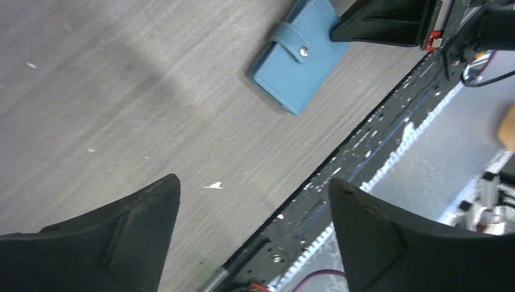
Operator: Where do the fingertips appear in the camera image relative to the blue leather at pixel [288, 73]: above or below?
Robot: Below
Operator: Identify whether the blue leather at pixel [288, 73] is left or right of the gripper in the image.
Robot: Right
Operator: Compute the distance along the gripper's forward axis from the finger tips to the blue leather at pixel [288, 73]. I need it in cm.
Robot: 14.7cm
